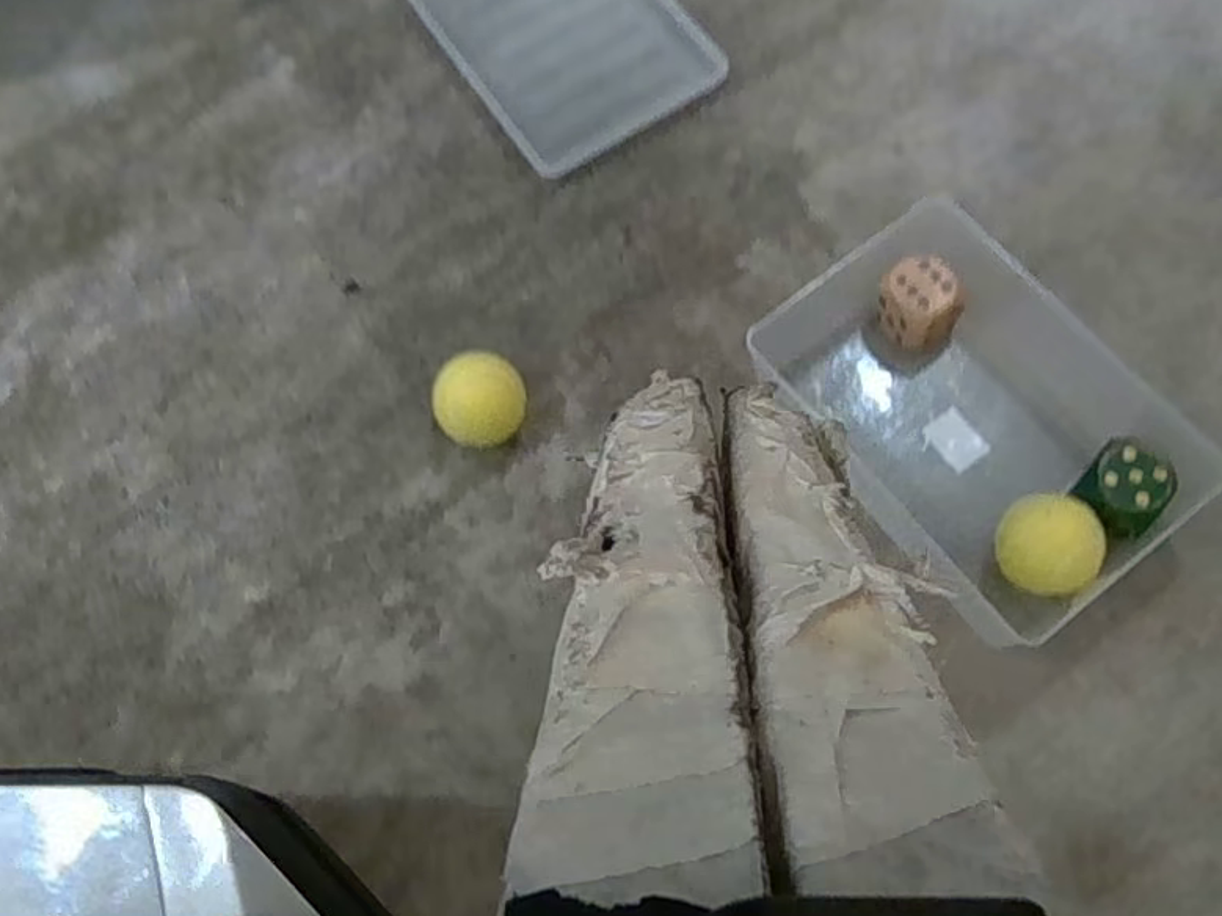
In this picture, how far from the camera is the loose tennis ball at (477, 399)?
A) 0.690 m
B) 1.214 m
A
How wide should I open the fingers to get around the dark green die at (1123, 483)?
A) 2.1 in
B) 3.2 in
A
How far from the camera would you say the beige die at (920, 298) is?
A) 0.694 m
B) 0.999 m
A
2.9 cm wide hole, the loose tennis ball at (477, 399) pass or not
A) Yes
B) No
B
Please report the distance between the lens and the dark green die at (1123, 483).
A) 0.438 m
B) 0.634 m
B
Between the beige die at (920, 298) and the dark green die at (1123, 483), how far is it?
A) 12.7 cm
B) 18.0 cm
B
